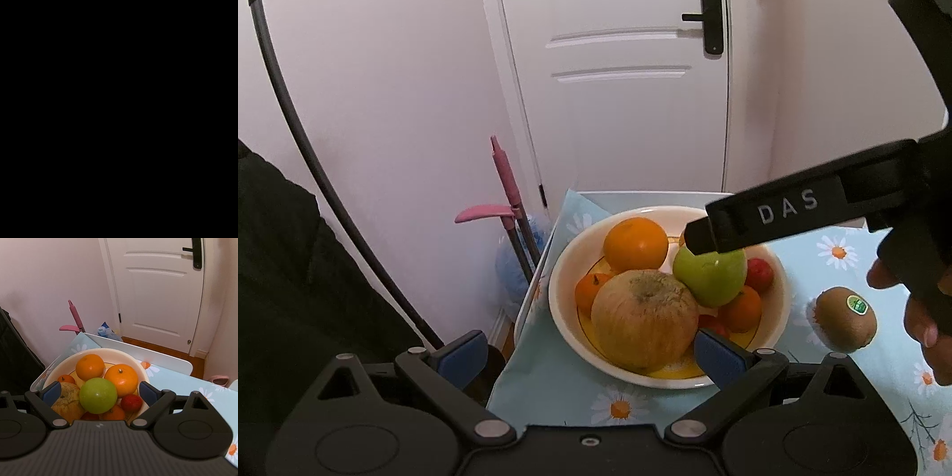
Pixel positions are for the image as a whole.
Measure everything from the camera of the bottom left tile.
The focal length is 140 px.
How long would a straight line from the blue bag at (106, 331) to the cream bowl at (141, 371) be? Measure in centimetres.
roughly 71.2cm
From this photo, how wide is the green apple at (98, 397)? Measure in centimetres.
roughly 5.6cm
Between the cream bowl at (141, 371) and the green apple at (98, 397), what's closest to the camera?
the green apple
